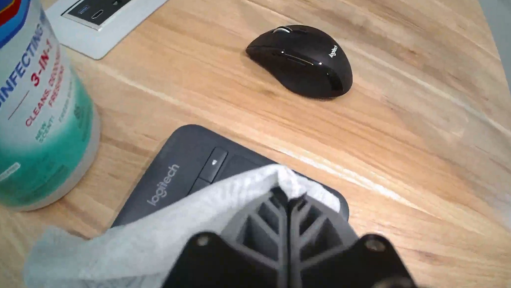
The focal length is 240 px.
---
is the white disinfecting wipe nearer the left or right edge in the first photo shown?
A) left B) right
A
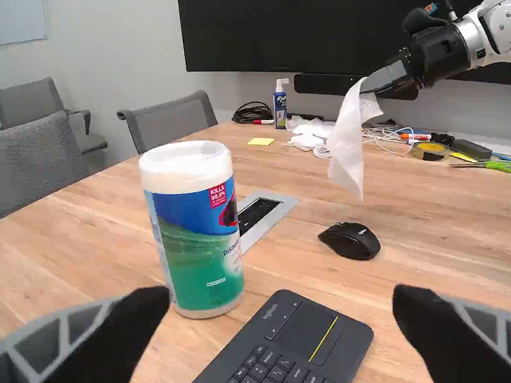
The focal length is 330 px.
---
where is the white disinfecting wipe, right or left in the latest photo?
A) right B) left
A
